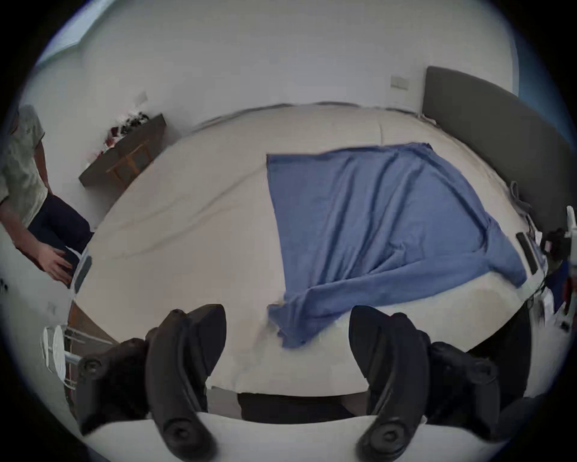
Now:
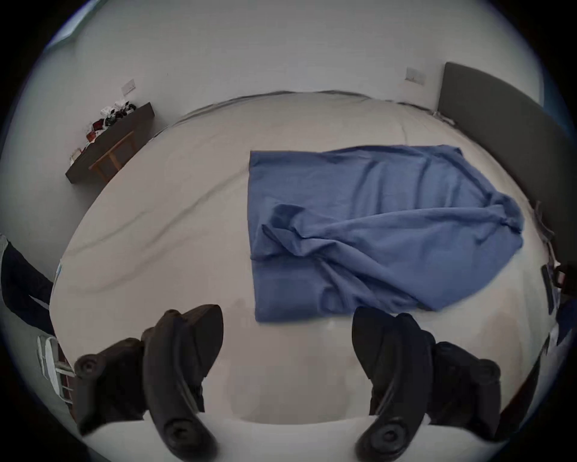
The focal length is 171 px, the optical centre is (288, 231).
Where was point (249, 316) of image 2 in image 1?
[278, 237]
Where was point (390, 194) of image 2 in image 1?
[360, 176]
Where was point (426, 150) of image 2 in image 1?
[395, 147]
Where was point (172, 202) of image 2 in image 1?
[214, 188]
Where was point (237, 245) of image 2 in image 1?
[267, 206]
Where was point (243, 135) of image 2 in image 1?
[257, 144]
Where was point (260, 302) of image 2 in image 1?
[284, 229]
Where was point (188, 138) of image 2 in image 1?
[210, 145]
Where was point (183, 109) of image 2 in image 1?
[194, 120]
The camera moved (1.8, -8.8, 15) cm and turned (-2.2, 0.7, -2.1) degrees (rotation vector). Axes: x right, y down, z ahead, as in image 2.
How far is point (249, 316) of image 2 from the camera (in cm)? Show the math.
Match in image 1: (278, 237)
Lens distortion: too large to triangulate
Depth ~ 15.7 cm
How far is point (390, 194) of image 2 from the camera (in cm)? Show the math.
Match in image 1: (360, 176)
Lens distortion: too large to triangulate
Depth ~ 23.9 cm
